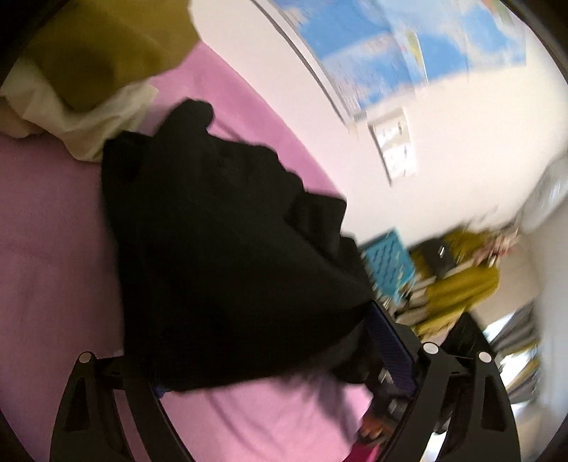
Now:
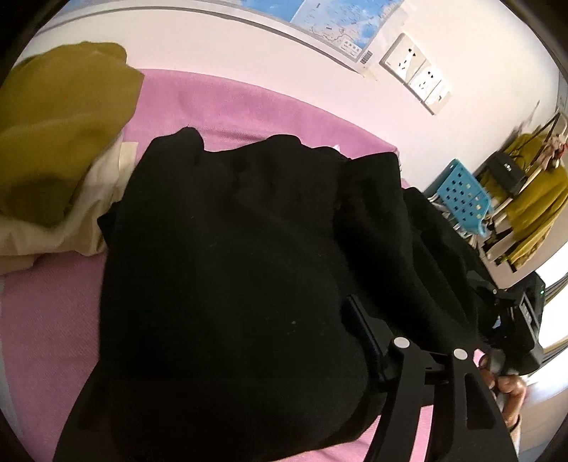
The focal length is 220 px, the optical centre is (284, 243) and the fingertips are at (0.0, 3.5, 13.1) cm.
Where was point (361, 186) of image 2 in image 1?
[312, 208]
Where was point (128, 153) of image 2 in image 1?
[149, 95]
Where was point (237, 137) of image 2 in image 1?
[227, 131]
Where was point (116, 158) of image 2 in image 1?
[143, 92]
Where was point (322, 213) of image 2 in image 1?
[275, 212]
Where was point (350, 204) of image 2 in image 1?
[298, 217]
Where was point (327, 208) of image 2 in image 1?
[280, 211]
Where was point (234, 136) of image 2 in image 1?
[225, 129]
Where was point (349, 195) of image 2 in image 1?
[300, 211]
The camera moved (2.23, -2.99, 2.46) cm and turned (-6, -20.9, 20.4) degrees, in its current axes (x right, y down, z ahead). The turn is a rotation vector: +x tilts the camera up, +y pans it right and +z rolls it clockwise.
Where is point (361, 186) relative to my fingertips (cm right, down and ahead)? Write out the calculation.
Match in image 1: (312, 208)
Lens distortion: too large to triangulate
Depth by eye ≈ 16.8 cm
Right of the camera ≈ 6.4 cm
Down from the camera ≈ -4.6 cm
Offset = (right, down, depth) − fingertips = (6.4, -4.6, 16.8) − (0.0, 3.5, 13.1) = (6.4, -8.1, 3.7) cm
Is that point where the fingertips would close? no
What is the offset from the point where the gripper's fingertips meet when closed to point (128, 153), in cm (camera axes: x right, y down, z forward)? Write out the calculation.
Match in image 1: (149, 95)
Lens distortion: too large to triangulate
Depth by eye ≈ 12.9 cm
Right of the camera ≈ -12.2 cm
Down from the camera ≈ -7.0 cm
Offset = (right, down, depth) − fingertips = (-12.2, -7.0, 12.9) − (0.0, 3.5, 13.1) = (-12.2, -10.5, -0.2) cm
Is that point where the fingertips would close? no
